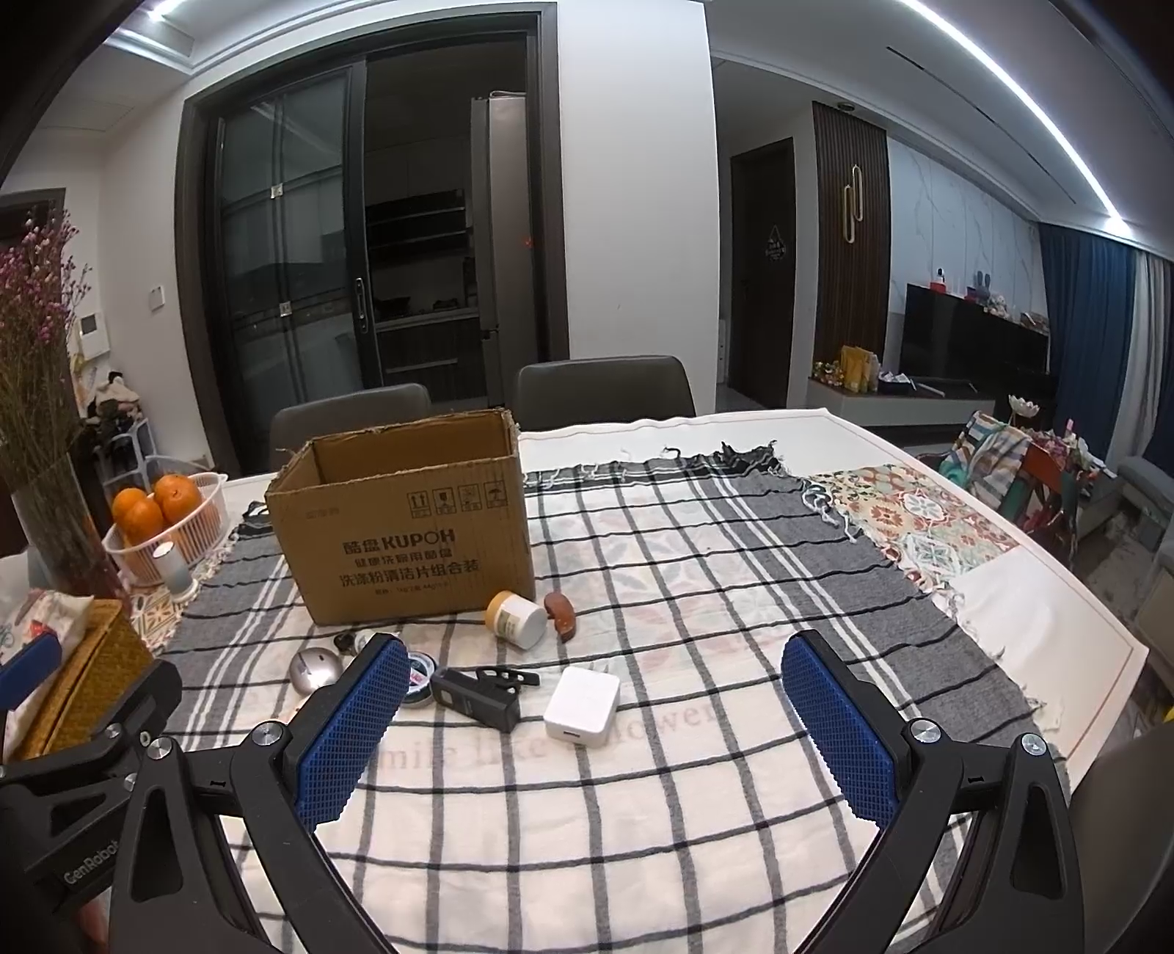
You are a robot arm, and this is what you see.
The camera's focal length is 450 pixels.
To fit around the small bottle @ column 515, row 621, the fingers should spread 0.052 m.
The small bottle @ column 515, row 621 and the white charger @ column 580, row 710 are 0.097 m apart.
